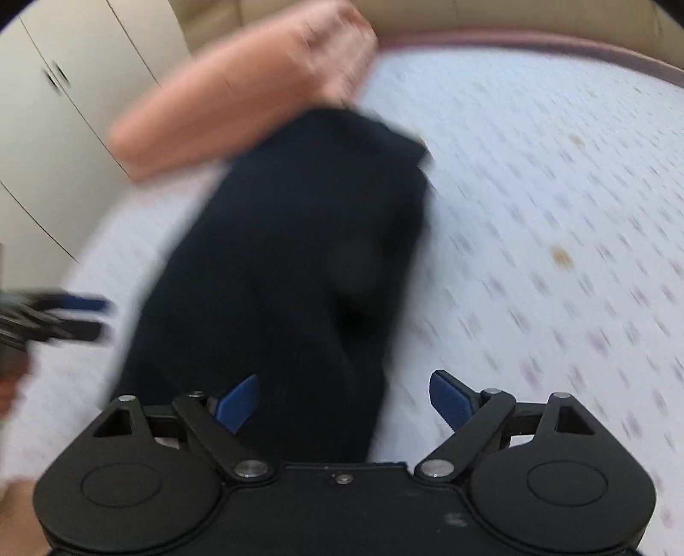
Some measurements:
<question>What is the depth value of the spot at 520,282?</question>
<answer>0.253m</answer>
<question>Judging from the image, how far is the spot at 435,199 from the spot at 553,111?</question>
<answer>0.328m</answer>
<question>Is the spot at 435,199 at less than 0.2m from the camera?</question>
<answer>Nope</answer>
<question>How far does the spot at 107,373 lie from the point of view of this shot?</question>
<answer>0.358m</answer>
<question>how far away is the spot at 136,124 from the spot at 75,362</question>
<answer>0.502m</answer>
